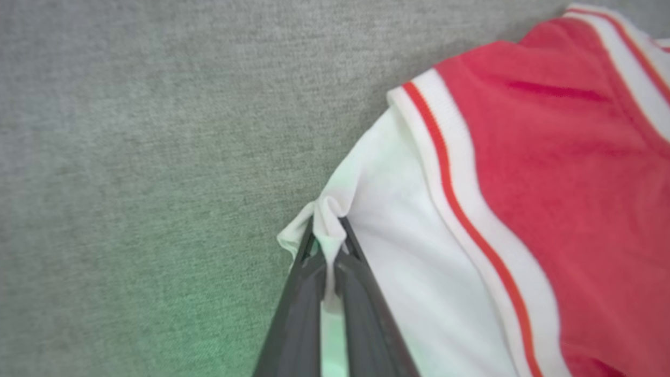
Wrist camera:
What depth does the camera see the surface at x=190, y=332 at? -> About 106 mm.
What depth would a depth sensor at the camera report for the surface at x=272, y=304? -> 109 mm, roughly.
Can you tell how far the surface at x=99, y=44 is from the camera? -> That's 96 mm.
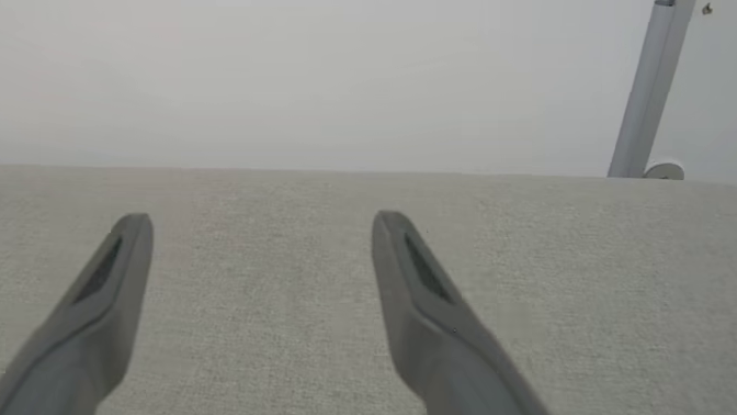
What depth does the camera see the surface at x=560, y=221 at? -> About 423 mm.
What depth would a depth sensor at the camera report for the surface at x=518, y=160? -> 644 mm, roughly.
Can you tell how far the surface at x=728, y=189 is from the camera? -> That's 499 mm.
